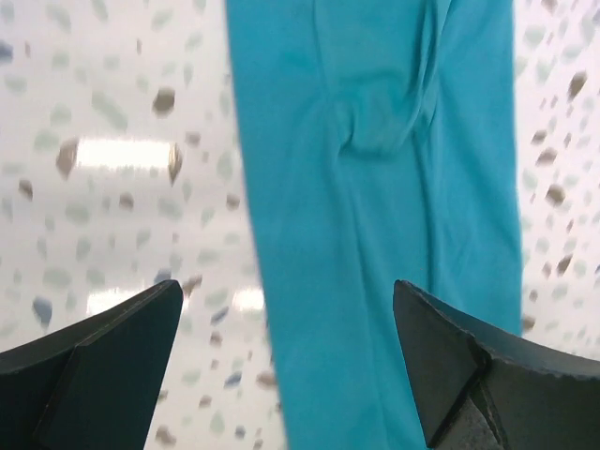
Q1. How far left or right of the fingertips is the teal fabric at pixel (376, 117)? In millimetres, please.
A1. right by 67

Q2. How far must you still advance to be level with the teal fabric? In millimetres, please. Just the number.
A2. 186

